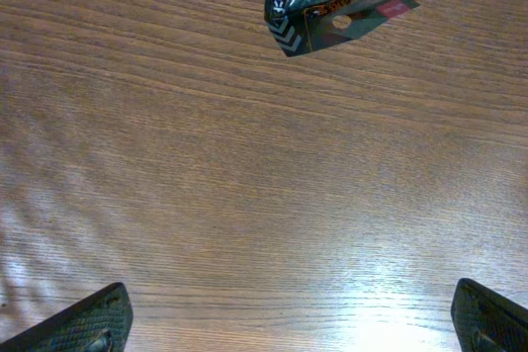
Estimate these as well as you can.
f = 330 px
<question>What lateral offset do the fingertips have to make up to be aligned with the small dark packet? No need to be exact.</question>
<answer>right by 0.01 metres</answer>
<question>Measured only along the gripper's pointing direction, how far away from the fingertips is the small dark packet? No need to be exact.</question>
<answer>roughly 0.12 metres</answer>
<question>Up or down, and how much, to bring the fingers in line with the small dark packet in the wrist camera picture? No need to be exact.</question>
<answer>up by 0.07 metres</answer>
